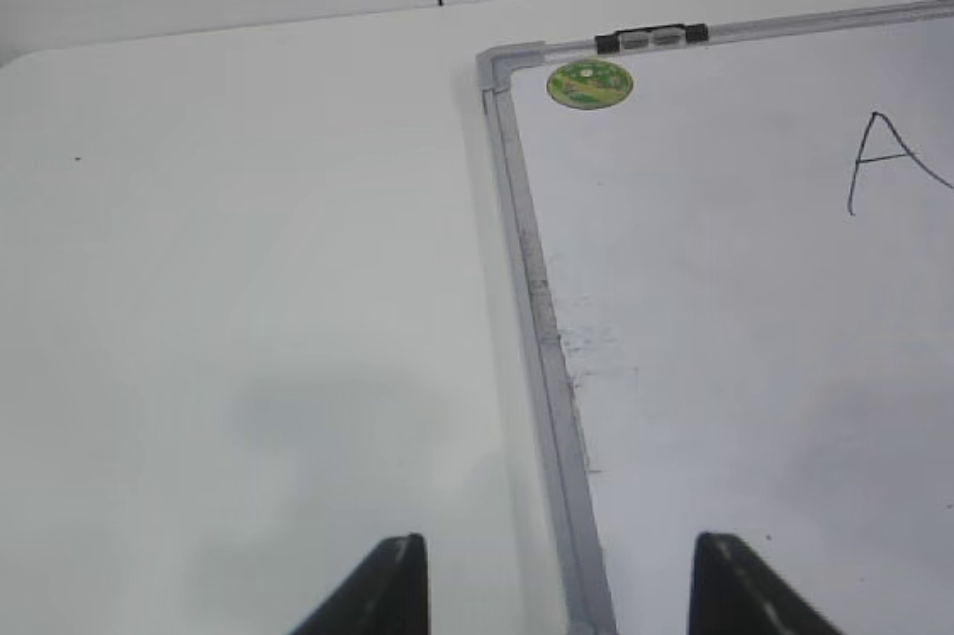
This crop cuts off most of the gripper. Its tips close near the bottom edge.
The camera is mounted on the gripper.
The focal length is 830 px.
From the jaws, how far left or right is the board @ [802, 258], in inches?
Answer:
Around 5.2 inches to the right.
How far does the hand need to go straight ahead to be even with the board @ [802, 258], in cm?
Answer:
The board @ [802, 258]: 33.4 centimeters.
